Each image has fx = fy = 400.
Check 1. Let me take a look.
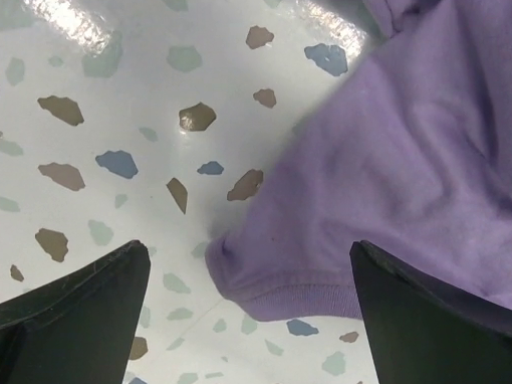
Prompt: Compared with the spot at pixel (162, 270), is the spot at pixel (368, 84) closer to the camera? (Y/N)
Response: Y

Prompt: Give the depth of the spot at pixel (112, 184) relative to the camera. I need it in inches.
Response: 7.2 inches or so.

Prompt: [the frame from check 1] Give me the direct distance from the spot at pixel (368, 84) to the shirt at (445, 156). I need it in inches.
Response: Straight line: 1.7 inches.

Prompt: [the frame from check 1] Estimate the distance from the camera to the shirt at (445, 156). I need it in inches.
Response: I'd say 6.3 inches.

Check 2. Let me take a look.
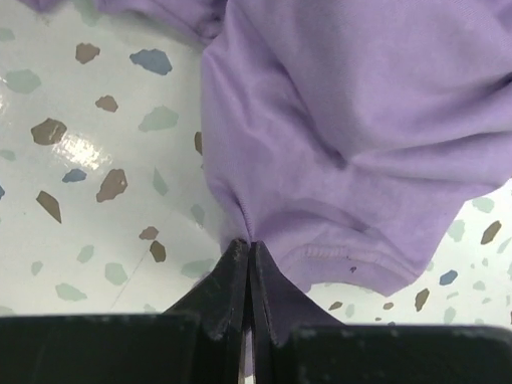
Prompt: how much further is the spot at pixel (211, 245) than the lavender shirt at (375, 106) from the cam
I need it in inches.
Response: 2.8 inches, approximately.

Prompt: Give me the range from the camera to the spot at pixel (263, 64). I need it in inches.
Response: Approximately 6.9 inches.

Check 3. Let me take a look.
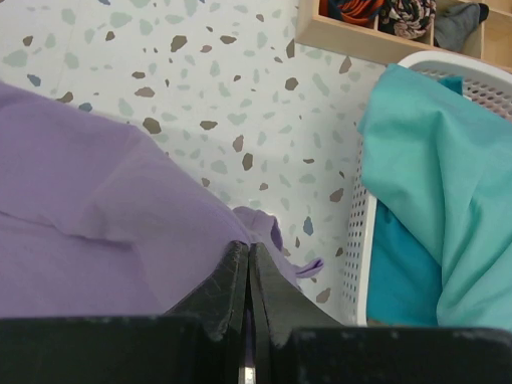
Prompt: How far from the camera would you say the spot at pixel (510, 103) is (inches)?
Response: Somewhere near 19.0 inches.

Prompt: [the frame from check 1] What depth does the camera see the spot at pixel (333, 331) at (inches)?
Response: Maybe 8.9 inches.

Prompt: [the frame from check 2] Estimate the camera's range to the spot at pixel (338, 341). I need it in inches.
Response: It's 1.3 inches away.

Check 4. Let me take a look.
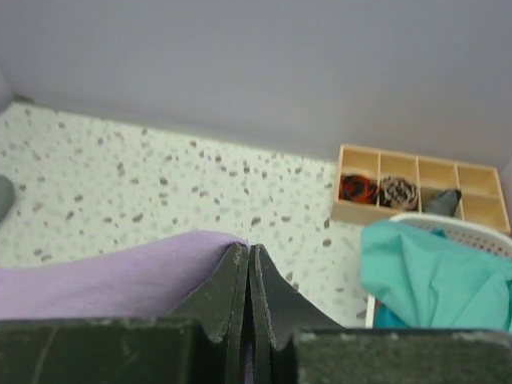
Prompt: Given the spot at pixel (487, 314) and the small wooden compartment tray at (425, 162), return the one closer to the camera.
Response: Closer: the spot at pixel (487, 314)

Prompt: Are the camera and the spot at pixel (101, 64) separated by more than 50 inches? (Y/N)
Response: N

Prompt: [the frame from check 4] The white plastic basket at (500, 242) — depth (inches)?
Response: Its depth is about 25.1 inches.

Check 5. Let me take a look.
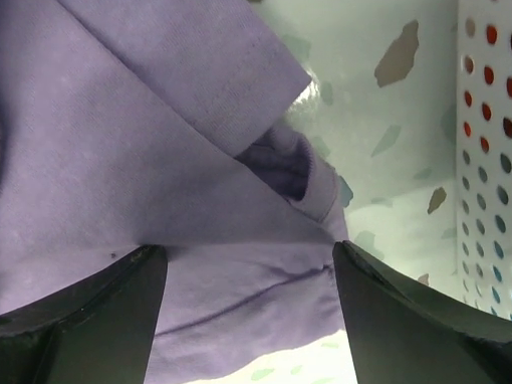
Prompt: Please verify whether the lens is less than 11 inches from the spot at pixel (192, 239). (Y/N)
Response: Y

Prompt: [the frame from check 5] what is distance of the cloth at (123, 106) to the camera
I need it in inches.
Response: Depth: 4.6 inches.

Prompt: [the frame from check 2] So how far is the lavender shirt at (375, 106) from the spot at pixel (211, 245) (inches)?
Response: They're about 4.8 inches apart.

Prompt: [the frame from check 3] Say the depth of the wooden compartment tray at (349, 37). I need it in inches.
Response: That's 18.4 inches.

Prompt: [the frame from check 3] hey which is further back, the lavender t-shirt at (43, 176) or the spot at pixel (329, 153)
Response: Looks like the spot at pixel (329, 153).

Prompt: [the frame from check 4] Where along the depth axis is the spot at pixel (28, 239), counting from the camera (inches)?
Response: It's 28.7 inches away.

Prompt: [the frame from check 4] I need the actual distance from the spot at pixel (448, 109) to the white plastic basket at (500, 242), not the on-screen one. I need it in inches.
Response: About 10.1 inches apart.

